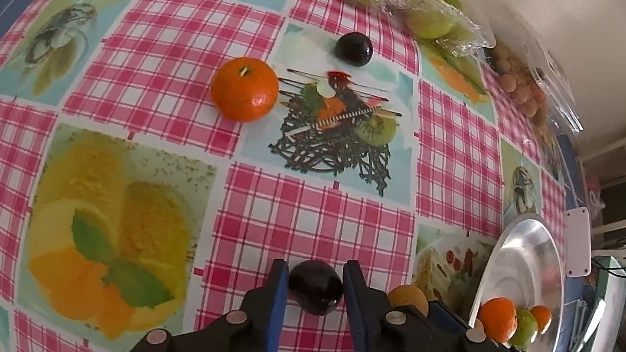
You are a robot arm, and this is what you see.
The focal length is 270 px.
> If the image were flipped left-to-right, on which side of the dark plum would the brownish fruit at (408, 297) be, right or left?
Left
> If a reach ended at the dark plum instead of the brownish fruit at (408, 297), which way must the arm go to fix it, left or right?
Right
